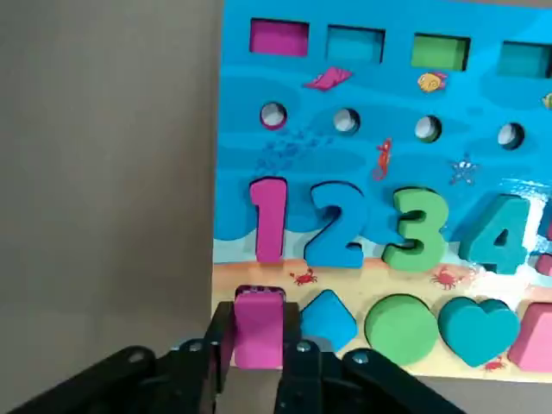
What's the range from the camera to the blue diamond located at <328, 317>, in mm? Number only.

159

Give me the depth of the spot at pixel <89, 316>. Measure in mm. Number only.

165

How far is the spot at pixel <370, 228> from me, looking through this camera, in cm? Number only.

15.4

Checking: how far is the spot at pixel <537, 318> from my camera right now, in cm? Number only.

16.1

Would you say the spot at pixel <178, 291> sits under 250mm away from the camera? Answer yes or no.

Yes.

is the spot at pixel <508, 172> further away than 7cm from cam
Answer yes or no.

Yes.

